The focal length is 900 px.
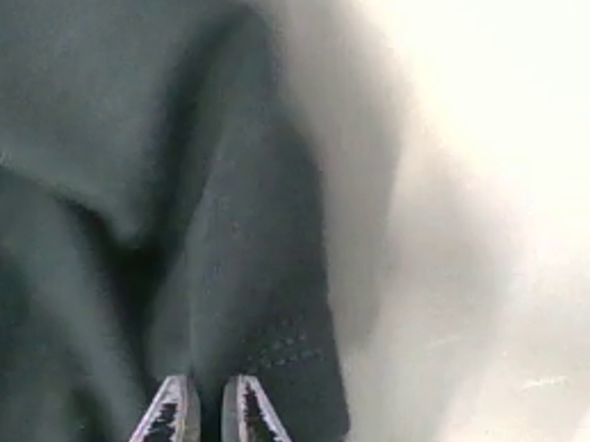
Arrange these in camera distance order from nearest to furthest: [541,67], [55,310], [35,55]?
[541,67]
[35,55]
[55,310]

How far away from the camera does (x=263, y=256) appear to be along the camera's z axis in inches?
6.48

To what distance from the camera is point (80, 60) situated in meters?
0.175

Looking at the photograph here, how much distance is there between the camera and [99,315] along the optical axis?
0.196m

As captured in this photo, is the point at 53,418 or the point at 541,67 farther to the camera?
the point at 53,418

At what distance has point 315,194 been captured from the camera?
171 millimetres

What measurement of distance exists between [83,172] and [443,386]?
84 mm

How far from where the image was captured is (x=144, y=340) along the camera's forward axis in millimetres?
197

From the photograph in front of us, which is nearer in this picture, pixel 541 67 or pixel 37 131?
pixel 541 67

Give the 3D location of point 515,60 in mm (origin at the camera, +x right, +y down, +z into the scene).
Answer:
(37, -27, 155)

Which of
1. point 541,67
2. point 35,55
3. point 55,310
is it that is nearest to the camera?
point 541,67

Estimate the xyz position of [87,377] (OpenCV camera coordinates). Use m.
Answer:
(-0.049, 0.037, 0.206)

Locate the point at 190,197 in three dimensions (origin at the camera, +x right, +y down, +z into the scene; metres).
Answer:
(-0.021, -0.005, 0.179)

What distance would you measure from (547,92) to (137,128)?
7.6 centimetres

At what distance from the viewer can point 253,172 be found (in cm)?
16.5

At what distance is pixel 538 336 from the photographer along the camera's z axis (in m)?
0.165

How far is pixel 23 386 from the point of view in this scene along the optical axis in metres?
0.217

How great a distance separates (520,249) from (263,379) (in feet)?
0.172

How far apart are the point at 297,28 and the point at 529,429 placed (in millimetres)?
88

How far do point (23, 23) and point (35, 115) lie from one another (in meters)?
0.018

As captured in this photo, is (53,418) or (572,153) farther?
(53,418)

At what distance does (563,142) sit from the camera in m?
0.155
